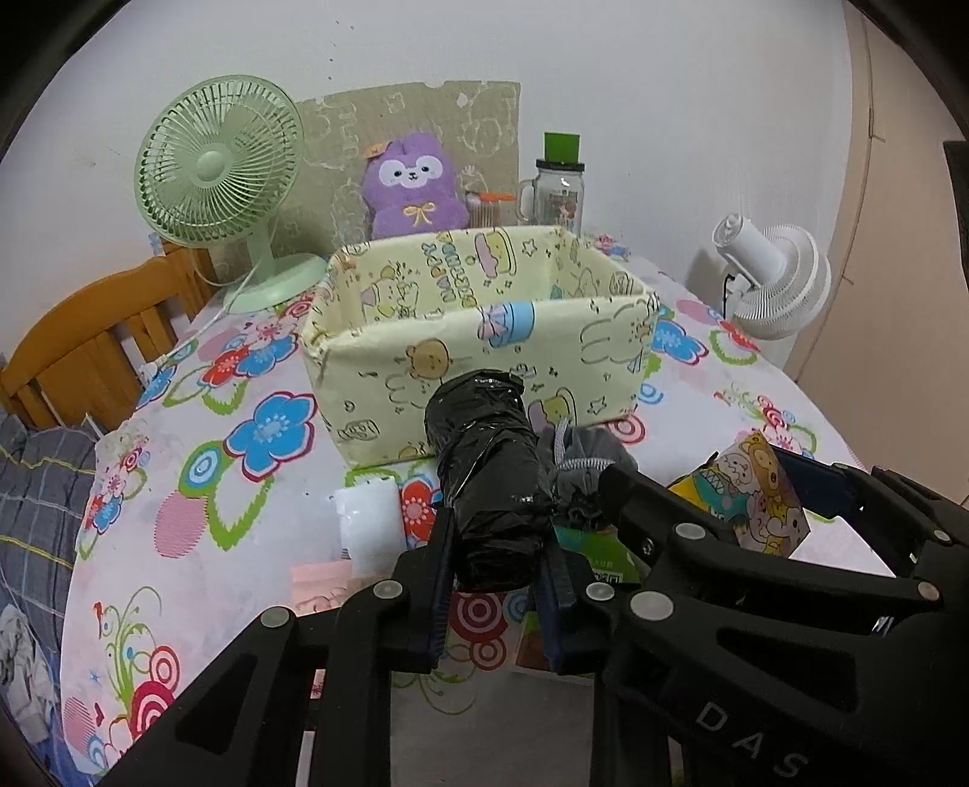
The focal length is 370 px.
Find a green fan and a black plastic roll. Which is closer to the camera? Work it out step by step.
Green fan: pixel (250, 165), depth: about 26.6 cm
Black plastic roll: pixel (482, 438), depth: about 13.4 cm
Compare the depths: 13.4 < 26.6
Answer: black plastic roll
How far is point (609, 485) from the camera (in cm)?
11.0
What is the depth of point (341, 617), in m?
0.07
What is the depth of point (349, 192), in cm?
49.5
